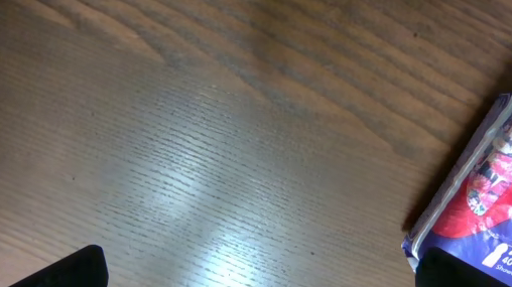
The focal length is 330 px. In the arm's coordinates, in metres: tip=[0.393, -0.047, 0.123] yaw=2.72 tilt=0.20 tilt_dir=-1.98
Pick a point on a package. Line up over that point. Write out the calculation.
Package: pixel (500, 219)
Spot straight below the gripper: (258, 149)
Gap right in the image ≈ 0.133 m
Gap up in the image ≈ -0.023 m
Image right, in the arm's axes = (cos(yaw), sin(yaw)) = (cos(2.72), sin(2.72)) = (-0.912, 0.409)
Image up, in the arm's axes = (-sin(yaw), cos(yaw)) = (-0.409, -0.912)
Move = gap right * image right + gap up * image up = 0.133 * (-0.912, 0.409) + (-0.023) * (-0.409, -0.912) = (-0.112, 0.075) m
Goal = tip + move = (0.393, -0.047) + (-0.112, 0.075) = (0.281, 0.028) m
Length of the move = sqrt((-0.112)^2 + 0.075^2) = 0.135 m
Lined up already (within 0.02 m)? 0.135 >= 0.02, so no
